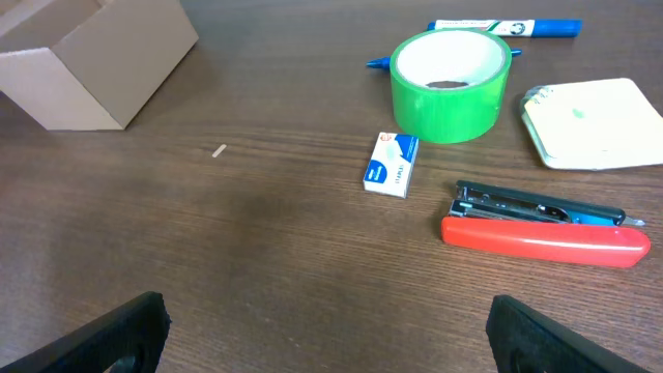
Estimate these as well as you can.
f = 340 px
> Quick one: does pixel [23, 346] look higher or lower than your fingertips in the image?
lower
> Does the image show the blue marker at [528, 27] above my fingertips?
yes
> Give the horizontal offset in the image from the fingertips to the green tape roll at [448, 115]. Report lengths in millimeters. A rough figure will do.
right by 89
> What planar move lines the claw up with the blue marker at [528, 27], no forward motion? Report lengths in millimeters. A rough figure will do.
right by 194; up by 77
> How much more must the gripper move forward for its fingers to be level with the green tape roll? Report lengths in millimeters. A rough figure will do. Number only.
180
